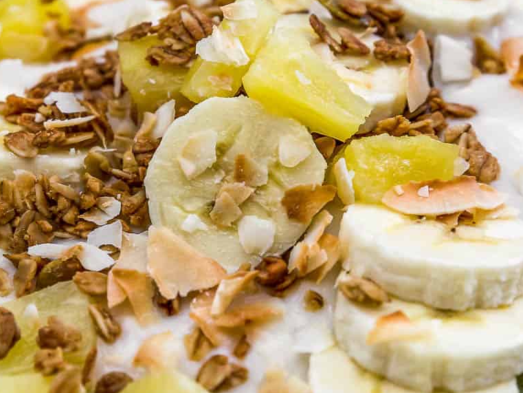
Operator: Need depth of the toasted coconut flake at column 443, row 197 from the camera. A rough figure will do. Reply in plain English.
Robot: By my estimate, the toasted coconut flake at column 443, row 197 is 301 millimetres from the camera.
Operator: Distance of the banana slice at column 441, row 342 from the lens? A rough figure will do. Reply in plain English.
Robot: The z-distance from the camera to the banana slice at column 441, row 342 is 283 millimetres.
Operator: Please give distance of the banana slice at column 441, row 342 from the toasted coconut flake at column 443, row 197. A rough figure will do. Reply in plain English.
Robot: distance from the banana slice at column 441, row 342 to the toasted coconut flake at column 443, row 197 is roughly 29 millimetres
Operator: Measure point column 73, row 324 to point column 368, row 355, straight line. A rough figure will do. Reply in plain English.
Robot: distance from point column 73, row 324 to point column 368, row 355 is roughly 49 millimetres
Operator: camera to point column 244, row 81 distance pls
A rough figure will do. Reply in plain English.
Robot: The depth of point column 244, row 81 is 309 millimetres.
